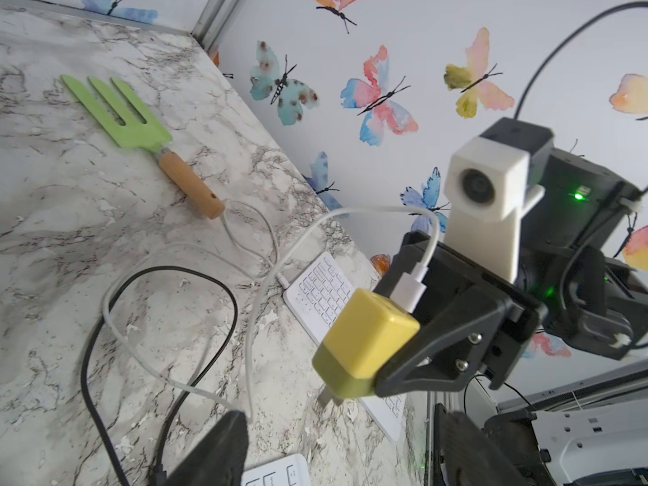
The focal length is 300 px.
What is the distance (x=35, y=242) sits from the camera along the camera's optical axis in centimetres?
24.4

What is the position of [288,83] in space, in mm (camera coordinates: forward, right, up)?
(623, -67, 298)

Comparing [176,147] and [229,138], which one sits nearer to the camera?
[176,147]

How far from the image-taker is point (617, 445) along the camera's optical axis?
31.2 cm

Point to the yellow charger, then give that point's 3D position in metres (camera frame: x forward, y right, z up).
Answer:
(363, 347), at (0.134, 0.018, -0.044)

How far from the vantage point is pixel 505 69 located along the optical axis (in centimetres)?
49.1

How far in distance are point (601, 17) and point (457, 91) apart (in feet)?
0.665

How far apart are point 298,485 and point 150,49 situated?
560mm

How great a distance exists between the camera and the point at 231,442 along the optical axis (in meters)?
0.083

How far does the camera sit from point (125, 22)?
0.466m

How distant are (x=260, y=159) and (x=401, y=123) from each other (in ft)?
0.904

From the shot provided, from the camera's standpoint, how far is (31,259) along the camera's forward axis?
0.777ft

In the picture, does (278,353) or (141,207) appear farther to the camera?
(278,353)

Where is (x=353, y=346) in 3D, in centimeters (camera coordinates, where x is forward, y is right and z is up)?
(13.7, 1.4, -4.4)

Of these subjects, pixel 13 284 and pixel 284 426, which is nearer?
pixel 13 284

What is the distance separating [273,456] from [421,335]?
22.5 centimetres

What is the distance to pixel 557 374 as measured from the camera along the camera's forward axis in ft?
2.175

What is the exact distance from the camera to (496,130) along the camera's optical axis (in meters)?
0.146
